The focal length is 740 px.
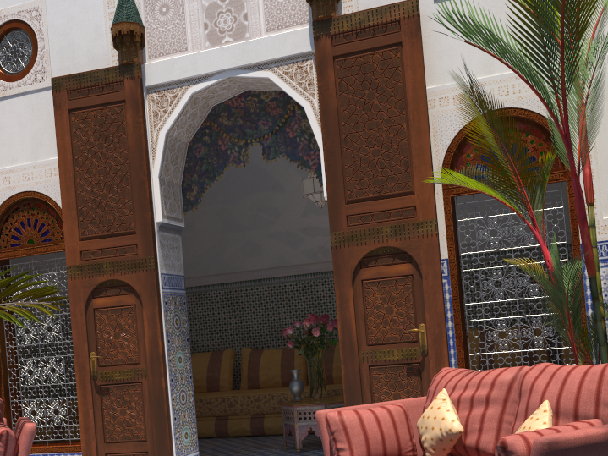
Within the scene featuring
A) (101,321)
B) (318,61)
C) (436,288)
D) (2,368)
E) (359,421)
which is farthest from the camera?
(2,368)

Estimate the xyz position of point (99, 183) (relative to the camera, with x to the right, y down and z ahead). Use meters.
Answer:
(-1.21, -0.26, 4.51)

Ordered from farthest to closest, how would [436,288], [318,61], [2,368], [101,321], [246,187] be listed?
[246,187] > [2,368] > [101,321] > [318,61] > [436,288]

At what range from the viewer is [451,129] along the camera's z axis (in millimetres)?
3879

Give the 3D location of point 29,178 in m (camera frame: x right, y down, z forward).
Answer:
(-1.72, -0.30, 4.79)

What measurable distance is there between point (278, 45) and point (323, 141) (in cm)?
63

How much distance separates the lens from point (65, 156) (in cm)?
458

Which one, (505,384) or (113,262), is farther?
(113,262)

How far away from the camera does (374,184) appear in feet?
12.9

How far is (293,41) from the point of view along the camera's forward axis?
4230 millimetres

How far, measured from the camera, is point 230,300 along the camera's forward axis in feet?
22.2

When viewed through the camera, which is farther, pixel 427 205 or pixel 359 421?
pixel 427 205

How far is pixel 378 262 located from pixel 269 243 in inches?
114

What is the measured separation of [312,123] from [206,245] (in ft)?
9.85

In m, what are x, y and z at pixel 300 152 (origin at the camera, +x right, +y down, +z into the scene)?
(-0.02, -0.44, 4.47)

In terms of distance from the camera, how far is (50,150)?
15.6ft

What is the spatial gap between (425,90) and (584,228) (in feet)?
4.54

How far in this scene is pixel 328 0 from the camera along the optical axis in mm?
4115

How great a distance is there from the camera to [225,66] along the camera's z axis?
4364 millimetres

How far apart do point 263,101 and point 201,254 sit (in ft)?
8.66

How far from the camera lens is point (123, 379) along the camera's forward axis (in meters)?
4.33

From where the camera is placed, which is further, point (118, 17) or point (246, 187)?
point (246, 187)

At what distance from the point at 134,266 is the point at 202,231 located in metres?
2.58
